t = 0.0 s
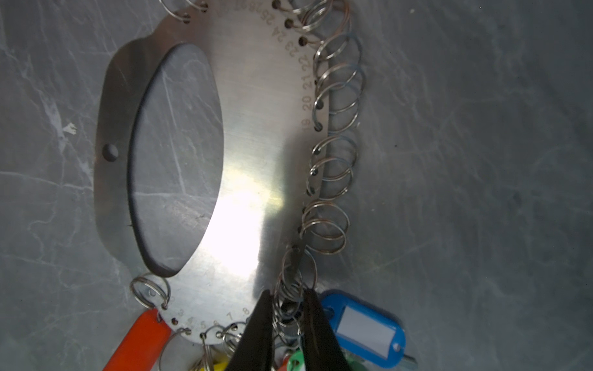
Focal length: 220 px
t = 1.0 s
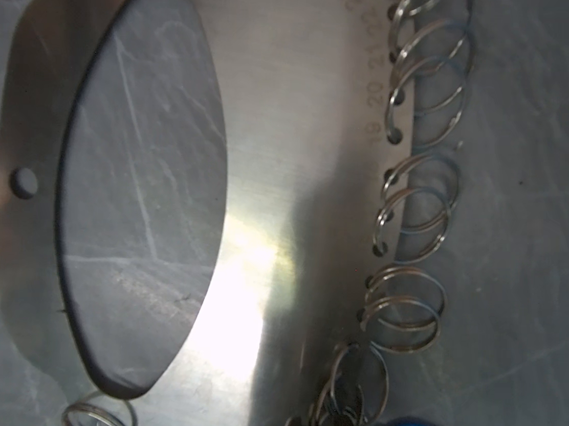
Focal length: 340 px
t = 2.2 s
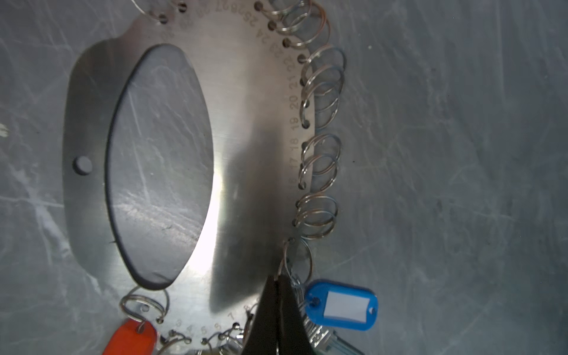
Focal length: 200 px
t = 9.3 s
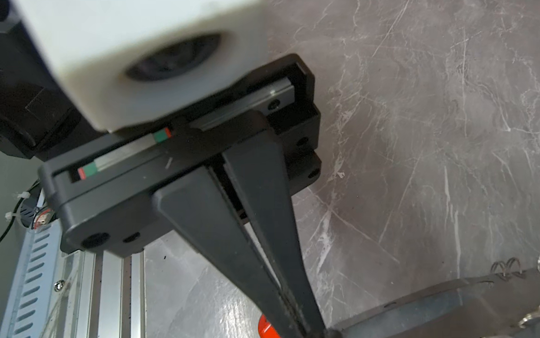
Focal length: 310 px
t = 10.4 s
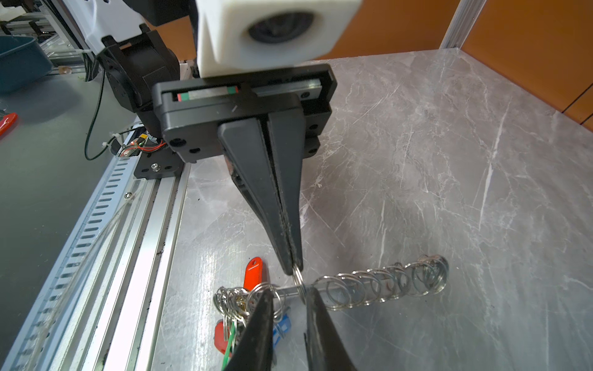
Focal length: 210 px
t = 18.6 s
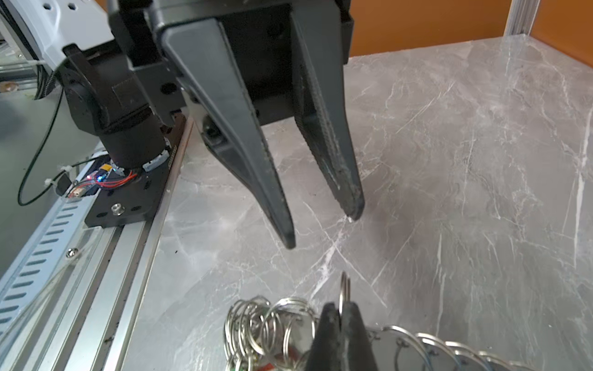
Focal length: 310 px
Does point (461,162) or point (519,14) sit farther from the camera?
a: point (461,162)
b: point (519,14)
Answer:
b: point (519,14)
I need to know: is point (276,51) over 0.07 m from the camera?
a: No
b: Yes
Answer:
b: Yes
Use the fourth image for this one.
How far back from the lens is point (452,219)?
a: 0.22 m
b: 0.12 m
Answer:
a: 0.22 m
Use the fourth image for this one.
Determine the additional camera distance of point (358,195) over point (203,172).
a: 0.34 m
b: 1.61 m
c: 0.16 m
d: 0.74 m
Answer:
c: 0.16 m
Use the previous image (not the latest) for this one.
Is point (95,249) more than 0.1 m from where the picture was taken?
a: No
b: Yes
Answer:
b: Yes
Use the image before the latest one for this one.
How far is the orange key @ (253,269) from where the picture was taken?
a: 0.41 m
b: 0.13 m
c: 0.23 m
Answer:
c: 0.23 m
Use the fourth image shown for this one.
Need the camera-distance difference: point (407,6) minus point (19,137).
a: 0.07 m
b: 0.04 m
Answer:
a: 0.07 m
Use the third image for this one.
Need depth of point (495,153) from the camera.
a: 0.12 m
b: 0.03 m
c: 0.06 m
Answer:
a: 0.12 m
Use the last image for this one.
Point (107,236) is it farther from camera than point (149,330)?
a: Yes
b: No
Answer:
a: Yes
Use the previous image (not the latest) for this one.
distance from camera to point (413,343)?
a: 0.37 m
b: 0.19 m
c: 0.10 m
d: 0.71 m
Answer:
b: 0.19 m
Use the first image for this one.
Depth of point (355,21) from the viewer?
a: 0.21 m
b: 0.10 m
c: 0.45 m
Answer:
b: 0.10 m
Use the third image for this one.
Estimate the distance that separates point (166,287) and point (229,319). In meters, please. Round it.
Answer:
0.04 m
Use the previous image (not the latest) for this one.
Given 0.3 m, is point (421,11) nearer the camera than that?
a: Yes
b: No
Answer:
b: No
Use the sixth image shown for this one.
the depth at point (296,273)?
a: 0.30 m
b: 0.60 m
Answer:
a: 0.30 m
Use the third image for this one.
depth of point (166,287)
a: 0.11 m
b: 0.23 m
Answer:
a: 0.11 m
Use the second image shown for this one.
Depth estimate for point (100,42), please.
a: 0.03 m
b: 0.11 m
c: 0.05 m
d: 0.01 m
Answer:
b: 0.11 m
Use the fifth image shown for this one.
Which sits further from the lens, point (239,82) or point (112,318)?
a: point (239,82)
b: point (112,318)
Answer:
b: point (112,318)
